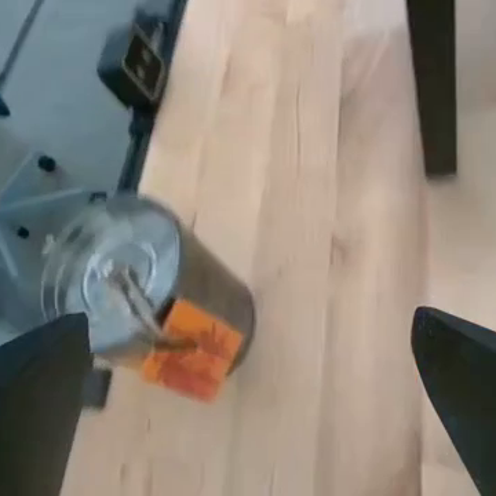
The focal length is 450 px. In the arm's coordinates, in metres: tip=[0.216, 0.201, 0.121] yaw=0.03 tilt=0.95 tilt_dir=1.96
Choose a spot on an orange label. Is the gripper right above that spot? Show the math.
Orange label: at (190, 371)
Where the gripper would land: (356, 409)
Error right in the picture ~ -0.058 m
Error up in the picture ~ 0.012 m
Picture right, in the arm's axes = (cos(yaw), sin(yaw)) = (cos(0.03), sin(0.03)) = (1.000, 0.030)
Picture up, in the arm's axes = (-sin(yaw), cos(yaw)) = (-0.030, 1.000)
Move = error right * picture right + error up * picture up = -0.058 * (1.000, 0.030) + 0.012 * (-0.030, 1.000) = (-0.058, 0.010) m
Target = tip + move = (0.216, 0.201) + (-0.058, 0.010) = (0.158, 0.211) m
Length of the move = sqrt((-0.058)**2 + 0.010**2) = 0.059 m
Lined up (within 0.02 m)? 0.059 >= 0.02, so no
